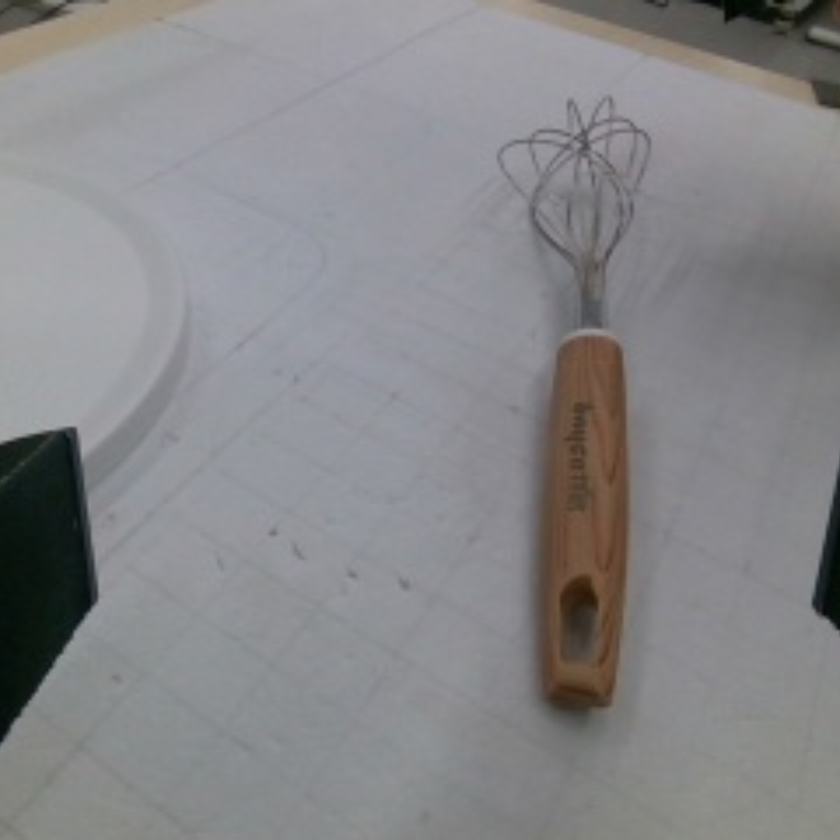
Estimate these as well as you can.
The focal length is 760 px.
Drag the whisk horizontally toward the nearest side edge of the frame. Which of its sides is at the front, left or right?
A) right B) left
A) right
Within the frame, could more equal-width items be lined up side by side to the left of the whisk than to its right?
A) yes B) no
A) yes
